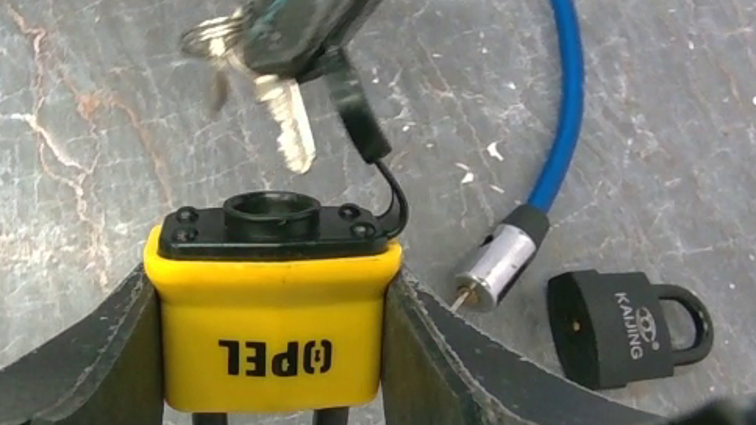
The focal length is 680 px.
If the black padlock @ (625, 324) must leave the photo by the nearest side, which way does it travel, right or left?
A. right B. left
A.
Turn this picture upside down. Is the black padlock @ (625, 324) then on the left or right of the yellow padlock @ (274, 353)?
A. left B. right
A.
